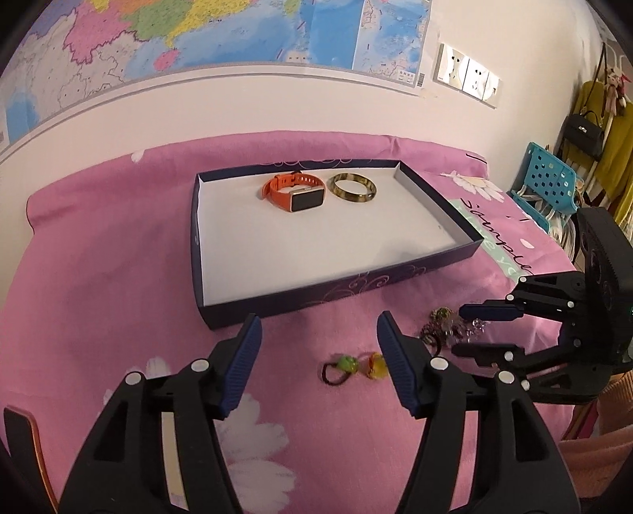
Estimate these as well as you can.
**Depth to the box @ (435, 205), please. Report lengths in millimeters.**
about 302 millimeters

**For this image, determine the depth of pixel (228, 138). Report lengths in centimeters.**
about 31 centimeters

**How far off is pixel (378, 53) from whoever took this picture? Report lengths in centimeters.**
about 29 centimeters

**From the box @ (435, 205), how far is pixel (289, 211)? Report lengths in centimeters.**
about 20 centimeters

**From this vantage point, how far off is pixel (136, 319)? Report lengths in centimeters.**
about 15 centimeters

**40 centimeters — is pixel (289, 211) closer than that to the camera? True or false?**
true

